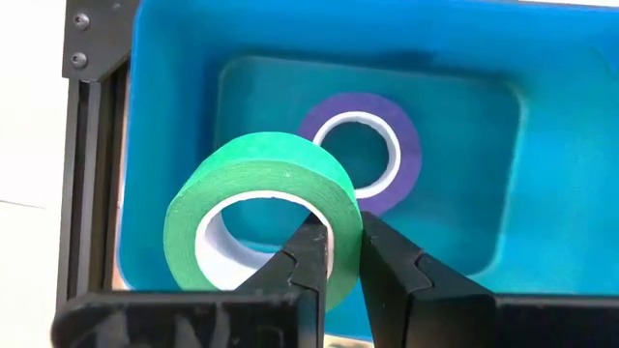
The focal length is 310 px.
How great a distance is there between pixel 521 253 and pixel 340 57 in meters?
0.139

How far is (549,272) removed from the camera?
14.0 cm

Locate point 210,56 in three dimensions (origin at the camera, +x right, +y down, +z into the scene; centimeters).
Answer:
(-5.4, -6.4, 16.6)

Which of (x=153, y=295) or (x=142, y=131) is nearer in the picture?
(x=153, y=295)

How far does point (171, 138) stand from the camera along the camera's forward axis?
147 millimetres

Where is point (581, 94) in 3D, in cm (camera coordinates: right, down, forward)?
(11.3, -3.5, 13.0)

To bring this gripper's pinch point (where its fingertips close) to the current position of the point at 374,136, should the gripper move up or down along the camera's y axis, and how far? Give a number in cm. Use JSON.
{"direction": "up", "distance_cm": 4.1}

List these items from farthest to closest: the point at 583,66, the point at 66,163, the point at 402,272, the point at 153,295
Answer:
the point at 66,163, the point at 583,66, the point at 402,272, the point at 153,295

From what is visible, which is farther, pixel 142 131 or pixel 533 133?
pixel 533 133

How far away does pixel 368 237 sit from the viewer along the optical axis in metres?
0.086

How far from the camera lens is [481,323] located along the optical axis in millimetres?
40

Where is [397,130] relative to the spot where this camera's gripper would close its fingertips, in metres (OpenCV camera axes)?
(0.031, -0.041, 0.043)

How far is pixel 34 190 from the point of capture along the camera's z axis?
20.0cm

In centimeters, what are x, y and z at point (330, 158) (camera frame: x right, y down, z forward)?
(0.6, -0.6, 10.3)

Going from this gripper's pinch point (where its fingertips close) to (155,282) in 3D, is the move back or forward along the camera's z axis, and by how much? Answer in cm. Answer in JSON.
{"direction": "forward", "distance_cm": 2.5}

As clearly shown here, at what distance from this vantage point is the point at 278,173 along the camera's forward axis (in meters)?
0.086

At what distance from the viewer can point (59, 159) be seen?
0.196 meters

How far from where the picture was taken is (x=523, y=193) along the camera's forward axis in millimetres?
164

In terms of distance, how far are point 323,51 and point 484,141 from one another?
10.0 centimetres

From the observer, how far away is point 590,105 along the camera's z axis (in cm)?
12.6

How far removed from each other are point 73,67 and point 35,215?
0.103m

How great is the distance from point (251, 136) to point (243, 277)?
4.7 centimetres

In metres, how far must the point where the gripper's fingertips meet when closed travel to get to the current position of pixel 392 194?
0.054

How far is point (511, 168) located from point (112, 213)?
0.769 ft

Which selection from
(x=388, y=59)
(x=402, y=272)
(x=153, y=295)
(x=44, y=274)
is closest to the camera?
(x=153, y=295)

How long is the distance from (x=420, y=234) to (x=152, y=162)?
0.471 feet

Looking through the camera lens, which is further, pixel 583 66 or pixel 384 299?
pixel 583 66
